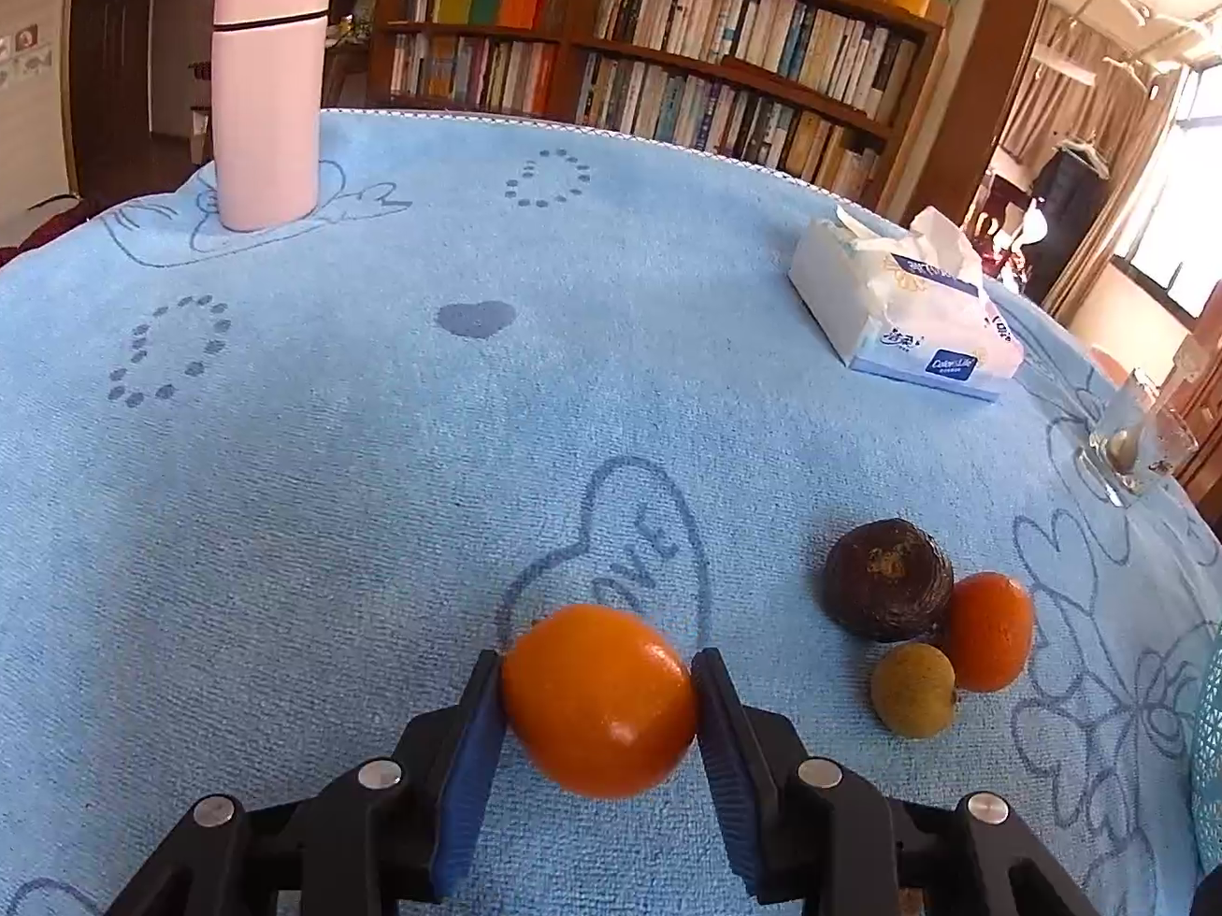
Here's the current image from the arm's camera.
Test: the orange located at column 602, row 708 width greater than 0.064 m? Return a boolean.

False

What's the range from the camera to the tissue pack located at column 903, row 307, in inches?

9.4 in

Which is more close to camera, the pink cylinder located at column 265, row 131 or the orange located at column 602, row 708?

The orange

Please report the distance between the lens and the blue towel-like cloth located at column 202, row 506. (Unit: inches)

5.5 in

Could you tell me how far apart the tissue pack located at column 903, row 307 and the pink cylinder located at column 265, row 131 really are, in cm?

34.2 cm

